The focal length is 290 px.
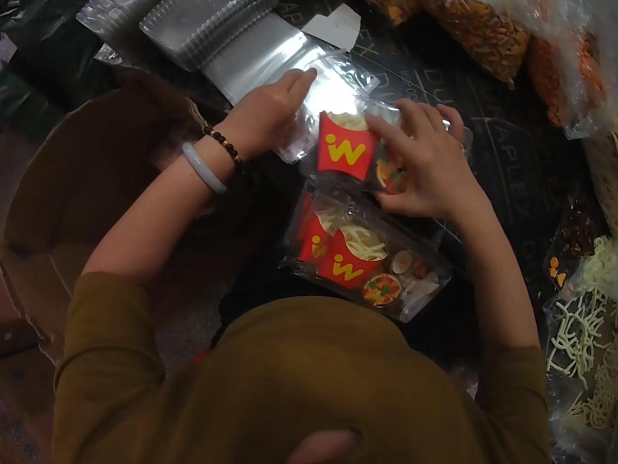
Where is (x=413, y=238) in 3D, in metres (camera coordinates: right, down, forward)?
(0.146, 0.009, 0.380)

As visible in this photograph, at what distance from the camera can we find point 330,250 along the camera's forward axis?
38.5 centimetres

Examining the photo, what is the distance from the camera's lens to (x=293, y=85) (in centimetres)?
28.8

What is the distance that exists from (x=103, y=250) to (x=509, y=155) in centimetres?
57.7

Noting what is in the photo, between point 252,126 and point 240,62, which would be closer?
point 252,126

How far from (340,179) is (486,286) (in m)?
0.235

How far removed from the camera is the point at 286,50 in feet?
1.244

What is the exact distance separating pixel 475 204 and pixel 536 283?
25.6 cm

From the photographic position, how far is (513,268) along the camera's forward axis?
264 mm

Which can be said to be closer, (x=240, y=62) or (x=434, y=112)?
(x=434, y=112)

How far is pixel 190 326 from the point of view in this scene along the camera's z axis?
39.43 inches

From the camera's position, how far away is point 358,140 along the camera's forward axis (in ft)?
1.039

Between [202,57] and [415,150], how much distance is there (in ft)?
1.119

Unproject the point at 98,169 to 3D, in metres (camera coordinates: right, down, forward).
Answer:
(-0.569, -0.177, 0.616)

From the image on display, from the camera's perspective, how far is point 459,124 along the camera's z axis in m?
0.272

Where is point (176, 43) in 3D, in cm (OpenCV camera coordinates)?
(-17.8, -26.9, 30.7)

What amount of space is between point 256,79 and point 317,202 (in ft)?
0.675

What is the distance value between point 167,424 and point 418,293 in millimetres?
376

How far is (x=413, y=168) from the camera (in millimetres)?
285

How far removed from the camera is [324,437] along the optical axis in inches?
6.36
